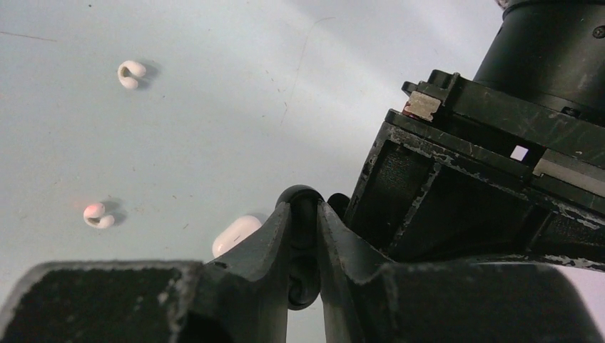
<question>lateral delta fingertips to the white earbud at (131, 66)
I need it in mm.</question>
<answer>left: 171 millimetres</answer>
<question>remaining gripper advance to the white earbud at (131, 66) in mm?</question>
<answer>190 millimetres</answer>
